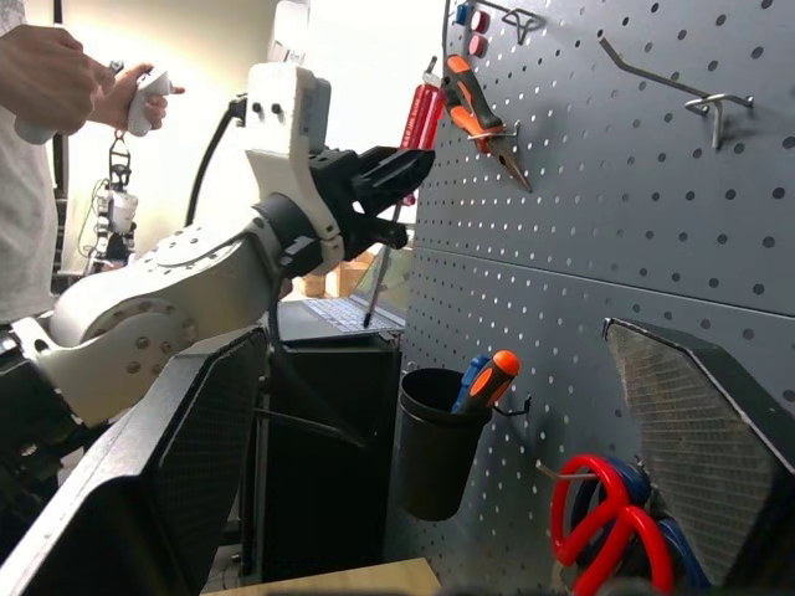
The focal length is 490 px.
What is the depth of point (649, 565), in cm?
26.9
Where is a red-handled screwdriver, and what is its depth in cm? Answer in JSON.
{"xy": [501, 371], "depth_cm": 37.3}
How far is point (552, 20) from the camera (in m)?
0.404
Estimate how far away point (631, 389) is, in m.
0.099
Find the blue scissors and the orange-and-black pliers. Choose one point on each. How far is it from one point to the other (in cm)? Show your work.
Blue scissors: at (634, 477), depth ~ 27.7 cm
Orange-and-black pliers: at (476, 118), depth ~ 44.2 cm
Offset across the image ~ 27.5 cm
Depth offset = 44.2 - 27.7 = 16.5 cm
Total distance = sqrt(offset across the image**2 + depth offset**2) = sqrt(27.5**2 + 16.5**2) = 32.1 cm
